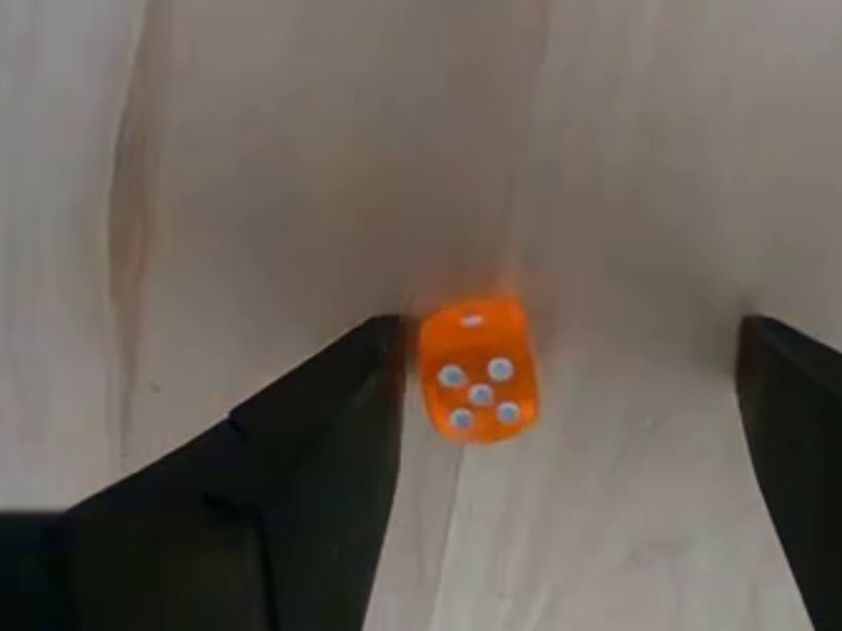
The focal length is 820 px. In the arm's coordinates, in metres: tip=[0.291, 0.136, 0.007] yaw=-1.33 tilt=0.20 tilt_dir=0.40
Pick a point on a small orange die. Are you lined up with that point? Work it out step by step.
Small orange die: pixel (479, 369)
Going straight down, the gripper lands at: (563, 353)
Offset right in the picture ≈ -0.011 m
Offset up in the picture ≈ 0.001 m
Picture right, in the arm's axes = (cos(yaw), sin(yaw)) = (cos(-1.33), sin(-1.33)) = (0.238, -0.971)
Picture up, in the arm's axes = (-sin(yaw), cos(yaw)) = (0.971, 0.238)
Move = offset right × picture right + offset up × picture up = -0.011 × (0.238, -0.971) + 0.001 × (0.971, 0.238) = (-0.002, 0.011) m
Goal = tip + move = (0.291, 0.136) + (-0.002, 0.011) = (0.289, 0.147) m
Length of the move = √((-0.002)² + 0.011²) = 0.011 m
Lined up (within 0.02 m)? 0.011 < 0.02, so yes
